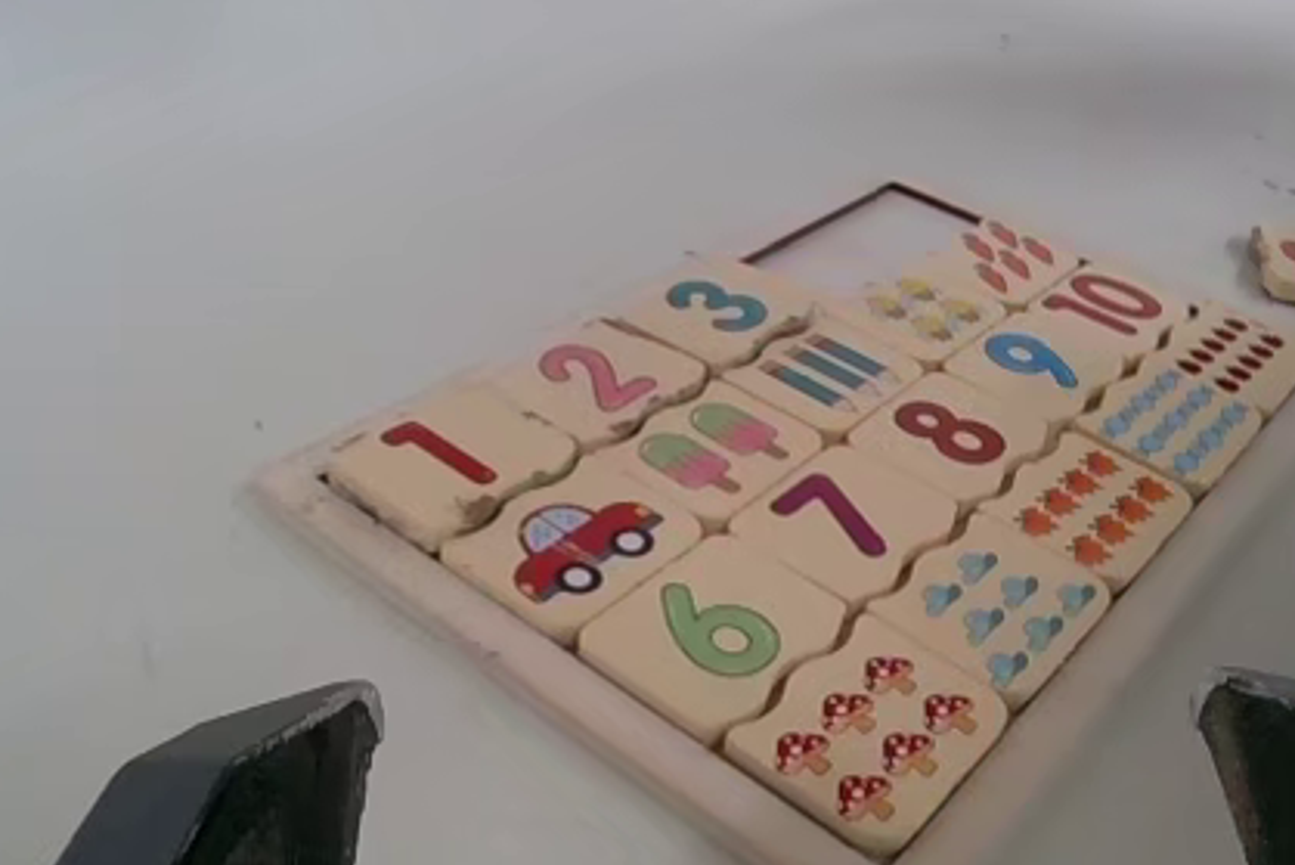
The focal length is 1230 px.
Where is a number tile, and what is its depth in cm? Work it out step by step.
Position in the image: (875, 733)
Edge pixels: (791, 676), (954, 790)
Size in pixels = sqrt((954 - 791)**2 + (790 - 676)**2) = 199 px
Physical size ~ 2.8 cm
Depth = focal length * physical size / size in pixels = 1230 * 2.8 / 199 = 17.3 cm
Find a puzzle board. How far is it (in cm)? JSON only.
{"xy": [825, 528], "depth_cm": 20.2}
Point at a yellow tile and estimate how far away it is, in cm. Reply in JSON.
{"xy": [587, 537], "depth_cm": 19.3}
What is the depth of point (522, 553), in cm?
18.9
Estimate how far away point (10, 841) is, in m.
0.145
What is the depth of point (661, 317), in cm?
24.6
